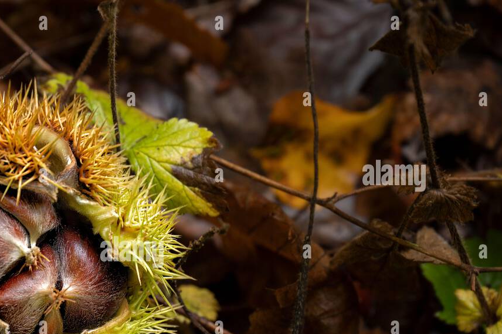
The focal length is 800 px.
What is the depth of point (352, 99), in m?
0.28
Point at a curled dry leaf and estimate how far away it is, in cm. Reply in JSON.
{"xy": [424, 38], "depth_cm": 17.2}
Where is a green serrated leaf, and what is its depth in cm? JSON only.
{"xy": [155, 147], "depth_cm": 20.3}
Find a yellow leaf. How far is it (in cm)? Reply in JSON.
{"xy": [332, 145], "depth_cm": 27.0}
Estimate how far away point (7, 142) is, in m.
0.17
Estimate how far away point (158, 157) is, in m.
0.20
